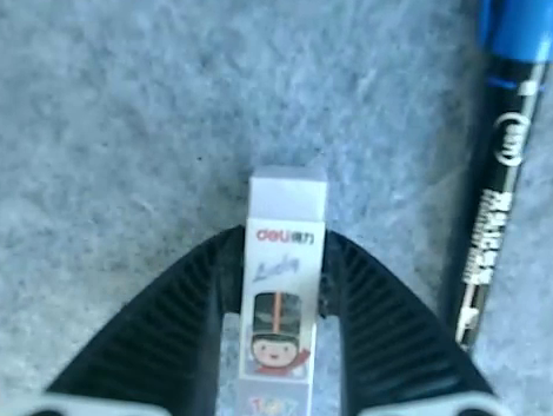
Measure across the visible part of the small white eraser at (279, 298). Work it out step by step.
True size: about 1.6 cm
Endpoints: (241, 295), (317, 301)
Size in pixels = sqrt((317 - 241)^2 + (301 - 295)^2) = 76 px
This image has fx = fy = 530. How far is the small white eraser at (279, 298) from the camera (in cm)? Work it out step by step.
Distance from the camera = focal length * true size / size in pixels = 530 * 1.6 / 76 = 11.2 cm
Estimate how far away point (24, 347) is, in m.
0.144
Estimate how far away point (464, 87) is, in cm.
11.2
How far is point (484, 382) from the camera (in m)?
0.082
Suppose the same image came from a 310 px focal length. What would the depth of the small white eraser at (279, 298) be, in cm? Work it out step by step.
Distance from the camera = focal length * true size / size in pixels = 310 * 1.6 / 76 = 6.5 cm
